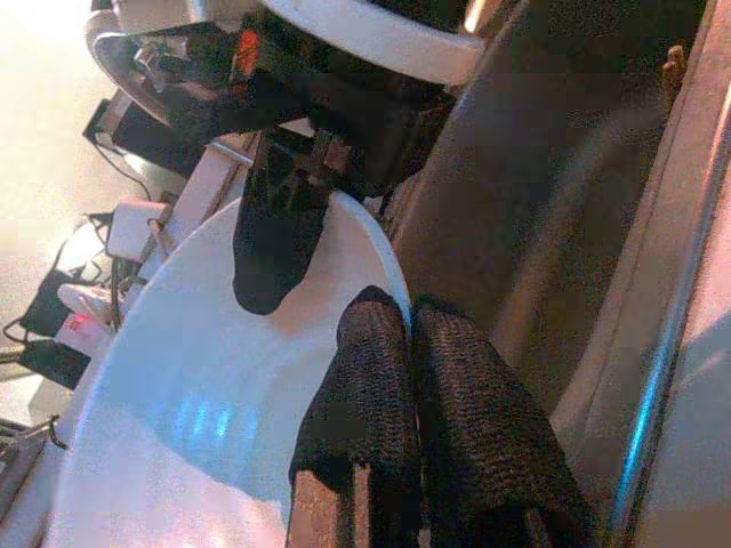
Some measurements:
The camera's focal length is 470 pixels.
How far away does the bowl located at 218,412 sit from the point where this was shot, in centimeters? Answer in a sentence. Relative to the camera, the bowl located at 218,412 sits at a depth of 18.8 centimeters.
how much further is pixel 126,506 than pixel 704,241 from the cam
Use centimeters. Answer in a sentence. The distance from the camera to pixel 126,506 minus the distance to pixel 704,241 comes out to 5.5 centimeters.
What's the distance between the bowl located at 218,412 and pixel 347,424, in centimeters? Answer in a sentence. The real-world distance between the bowl located at 218,412 and pixel 347,424 is approximately 14.2 centimeters.
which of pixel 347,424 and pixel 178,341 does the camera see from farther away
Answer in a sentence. Seen from the camera, of pixel 347,424 and pixel 178,341 the further one is pixel 178,341.
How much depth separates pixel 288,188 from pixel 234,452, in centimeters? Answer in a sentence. The front-to-back separation from pixel 288,188 back to pixel 234,452 is 4.8 centimeters.
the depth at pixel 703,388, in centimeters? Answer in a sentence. Measured from the camera, pixel 703,388 is 10.1 centimeters away.
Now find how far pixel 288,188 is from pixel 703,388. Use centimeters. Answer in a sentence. Measured in 3D, the distance from pixel 703,388 to pixel 288,188 is 11.1 centimeters.
